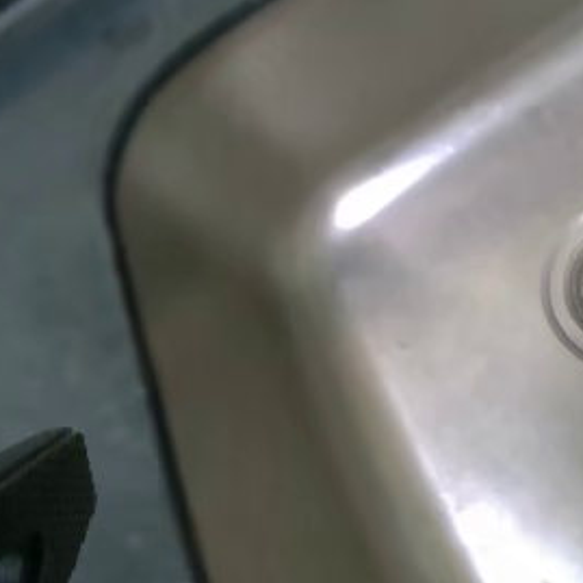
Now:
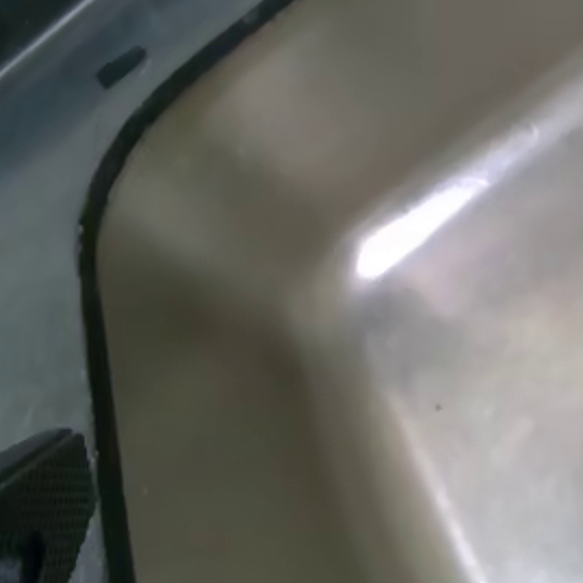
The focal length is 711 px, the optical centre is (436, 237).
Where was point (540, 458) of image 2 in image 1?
[491, 391]
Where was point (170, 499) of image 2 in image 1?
[197, 420]
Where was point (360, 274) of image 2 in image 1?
[337, 225]
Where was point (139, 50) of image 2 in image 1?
[145, 17]
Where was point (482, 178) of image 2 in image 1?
[449, 146]
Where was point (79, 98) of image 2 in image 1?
[85, 57]
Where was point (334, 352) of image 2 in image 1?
[312, 295]
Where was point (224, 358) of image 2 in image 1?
[222, 301]
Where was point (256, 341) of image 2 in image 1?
[246, 285]
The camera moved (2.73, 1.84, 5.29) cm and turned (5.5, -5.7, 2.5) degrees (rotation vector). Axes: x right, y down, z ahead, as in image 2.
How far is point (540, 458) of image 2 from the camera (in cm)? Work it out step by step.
Match in image 1: (491, 391)
Lens distortion: small
Corrected for the turn = (491, 391) rotated by (-5.5, 5.7, -2.5) degrees = (574, 463)
Disparity in x = 574 - 540 = 34 px
Pixels from centre = 574 - 436 = 138 px
Depth = (focal length · move right - pixels from centre · move ahead) / disparity = (711 · 2.73 - 138 · 5.29) / 34 = (1941.03 - 730.02) / 34 = 1211.01 / 34 = 35.6 cm
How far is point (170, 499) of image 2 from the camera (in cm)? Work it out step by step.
Match in image 1: (197, 420)
Lens distortion: small
Corrected for the turn = (197, 420) rotated by (-5.5, 5.7, -2.5) degrees = (277, 498)
Disparity in x = 277 - 170 = 107 px
Pixels from centre = 277 - 436 = -159 px
Depth = (focal length · move right - pixels from centre · move ahead) / disparity = (711 · 2.73 - (-159) · 5.29) / 107 = (1941.03 - (-841.11)) / 107 = 2782.14 / 107 = 26.0 cm
